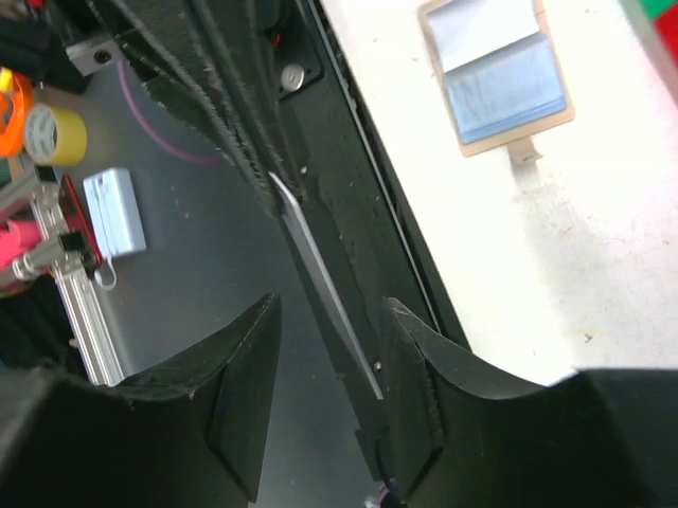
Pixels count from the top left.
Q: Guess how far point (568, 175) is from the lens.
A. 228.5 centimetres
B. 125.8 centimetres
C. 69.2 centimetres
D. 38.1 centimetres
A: D
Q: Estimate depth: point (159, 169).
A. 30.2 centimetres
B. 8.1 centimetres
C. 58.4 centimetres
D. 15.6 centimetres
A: C
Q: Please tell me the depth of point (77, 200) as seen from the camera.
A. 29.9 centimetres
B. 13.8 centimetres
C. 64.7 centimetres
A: C
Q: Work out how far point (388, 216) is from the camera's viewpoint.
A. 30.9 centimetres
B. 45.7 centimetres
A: B
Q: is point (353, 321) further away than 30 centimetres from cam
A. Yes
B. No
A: A
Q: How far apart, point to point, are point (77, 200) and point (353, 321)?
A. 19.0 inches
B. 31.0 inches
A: A
